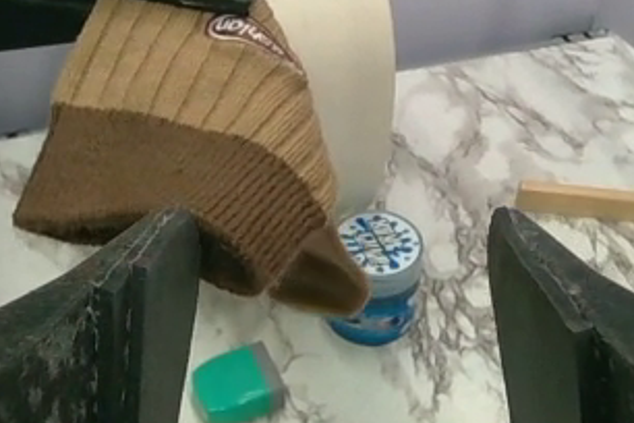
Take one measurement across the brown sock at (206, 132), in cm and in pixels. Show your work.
Physical span ≈ 6.3 cm
Edge pixels: (54, 88), (332, 170)
Span in the image = sqrt((332 - 54)^2 + (170 - 88)^2) = 290 px
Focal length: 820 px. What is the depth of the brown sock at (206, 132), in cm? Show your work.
Distance from the camera = focal length * physical span / span in the image = 820 * 6.3 / 290 = 17.8 cm
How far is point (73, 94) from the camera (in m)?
0.177
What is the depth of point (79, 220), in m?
0.160
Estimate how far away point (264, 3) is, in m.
0.205
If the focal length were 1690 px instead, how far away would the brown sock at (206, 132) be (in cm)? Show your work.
Distance from the camera = focal length * physical span / span in the image = 1690 * 6.3 / 290 = 36.7 cm
